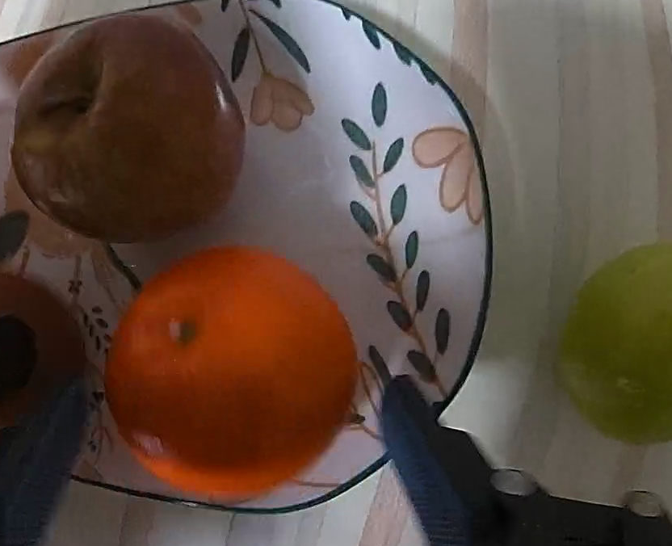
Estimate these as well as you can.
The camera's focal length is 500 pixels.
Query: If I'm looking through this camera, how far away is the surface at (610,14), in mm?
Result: 155 mm
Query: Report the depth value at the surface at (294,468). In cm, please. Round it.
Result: 11 cm
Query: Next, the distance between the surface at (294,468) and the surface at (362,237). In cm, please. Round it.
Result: 7 cm
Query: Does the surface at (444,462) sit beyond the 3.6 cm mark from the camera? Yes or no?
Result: yes
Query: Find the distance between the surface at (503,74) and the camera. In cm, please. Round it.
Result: 16 cm
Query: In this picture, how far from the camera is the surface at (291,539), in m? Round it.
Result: 0.15 m
